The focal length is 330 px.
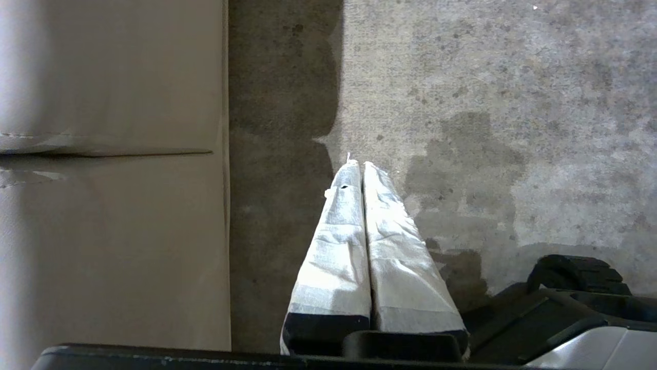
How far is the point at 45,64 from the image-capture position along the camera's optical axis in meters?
0.134

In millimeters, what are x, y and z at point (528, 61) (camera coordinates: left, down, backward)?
(-302, -196, -497)

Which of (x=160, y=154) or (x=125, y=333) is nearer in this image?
(x=125, y=333)

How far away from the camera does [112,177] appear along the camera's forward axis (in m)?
0.193

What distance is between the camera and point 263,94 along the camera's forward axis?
0.523m

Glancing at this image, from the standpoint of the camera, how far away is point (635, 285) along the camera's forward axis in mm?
531

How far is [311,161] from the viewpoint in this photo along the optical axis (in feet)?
1.748

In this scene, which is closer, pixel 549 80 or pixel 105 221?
pixel 105 221

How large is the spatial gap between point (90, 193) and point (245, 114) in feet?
1.230

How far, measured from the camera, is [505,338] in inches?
13.36

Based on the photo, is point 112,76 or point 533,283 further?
point 533,283

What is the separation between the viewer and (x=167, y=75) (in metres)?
0.233

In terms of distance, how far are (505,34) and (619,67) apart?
17.5cm

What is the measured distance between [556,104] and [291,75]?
409mm

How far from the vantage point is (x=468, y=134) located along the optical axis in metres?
0.516

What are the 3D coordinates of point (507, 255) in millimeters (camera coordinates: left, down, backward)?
(-290, 104, -537)

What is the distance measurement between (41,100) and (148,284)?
5.16 inches
